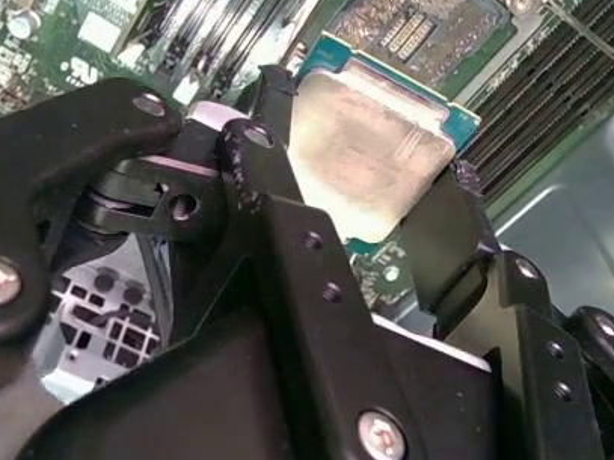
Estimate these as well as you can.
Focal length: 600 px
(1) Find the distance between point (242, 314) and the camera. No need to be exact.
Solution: About 8 centimeters.
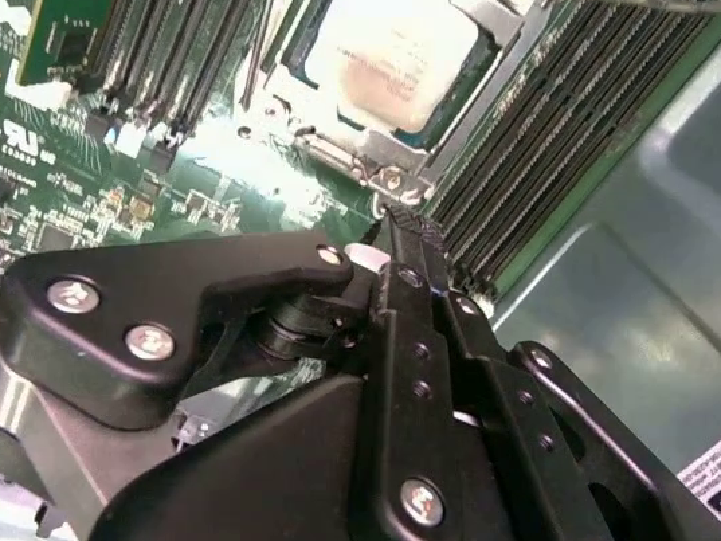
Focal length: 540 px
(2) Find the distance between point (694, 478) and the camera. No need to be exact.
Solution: About 12 centimeters.
